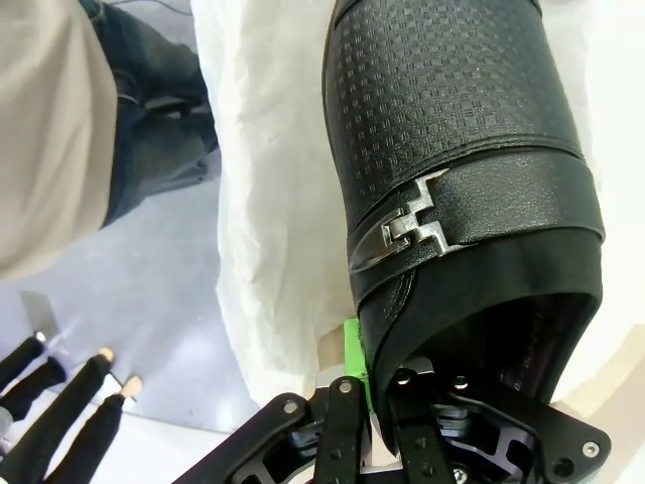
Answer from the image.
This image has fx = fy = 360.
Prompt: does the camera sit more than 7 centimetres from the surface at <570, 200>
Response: Yes

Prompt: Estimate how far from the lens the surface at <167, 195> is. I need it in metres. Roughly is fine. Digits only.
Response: 1.22

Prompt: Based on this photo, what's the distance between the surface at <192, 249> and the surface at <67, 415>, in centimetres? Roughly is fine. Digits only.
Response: 97

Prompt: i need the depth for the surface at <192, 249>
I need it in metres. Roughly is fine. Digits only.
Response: 1.30

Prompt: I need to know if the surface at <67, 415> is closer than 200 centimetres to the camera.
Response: Yes

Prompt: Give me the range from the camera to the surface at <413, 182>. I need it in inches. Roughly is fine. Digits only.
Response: 4

